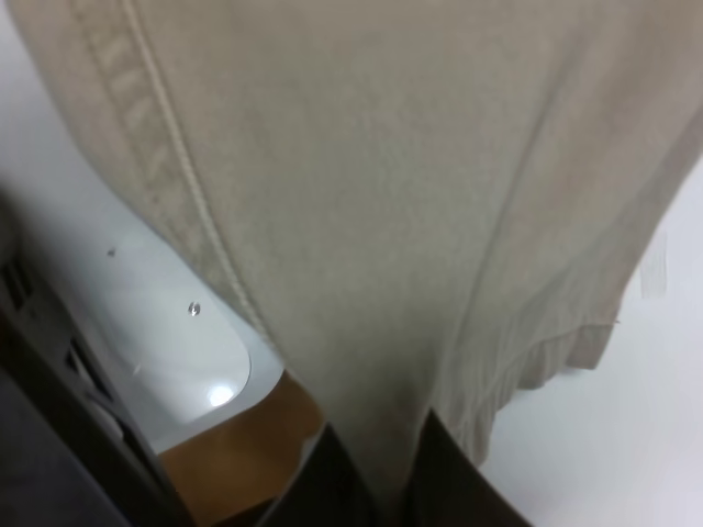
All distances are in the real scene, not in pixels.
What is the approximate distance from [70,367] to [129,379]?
0.126m

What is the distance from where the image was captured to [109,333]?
48.2 centimetres

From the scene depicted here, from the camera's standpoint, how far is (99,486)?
12.51 inches

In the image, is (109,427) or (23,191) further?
(23,191)

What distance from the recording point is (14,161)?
0.442 metres

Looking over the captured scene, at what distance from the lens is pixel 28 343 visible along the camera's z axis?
345mm

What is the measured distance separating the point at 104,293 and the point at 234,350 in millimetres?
101

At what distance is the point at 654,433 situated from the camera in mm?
331

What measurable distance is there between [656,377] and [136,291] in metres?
0.339

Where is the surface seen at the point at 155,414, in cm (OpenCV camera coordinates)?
(-15.3, 11.9, 50.3)

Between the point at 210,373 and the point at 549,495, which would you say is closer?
the point at 549,495

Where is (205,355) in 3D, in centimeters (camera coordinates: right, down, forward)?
(-11.1, 7.1, 48.6)

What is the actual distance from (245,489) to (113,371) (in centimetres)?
62.7

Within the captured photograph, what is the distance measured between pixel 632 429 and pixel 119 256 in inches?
13.51

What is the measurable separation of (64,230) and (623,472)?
382mm

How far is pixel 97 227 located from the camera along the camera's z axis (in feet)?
1.498

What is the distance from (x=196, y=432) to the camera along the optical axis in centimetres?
51.4

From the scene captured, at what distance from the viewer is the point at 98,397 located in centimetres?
37.0

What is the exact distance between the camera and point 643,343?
12.41 inches

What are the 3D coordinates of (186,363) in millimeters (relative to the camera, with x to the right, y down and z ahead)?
(-126, 78, 489)

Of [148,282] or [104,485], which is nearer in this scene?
[104,485]
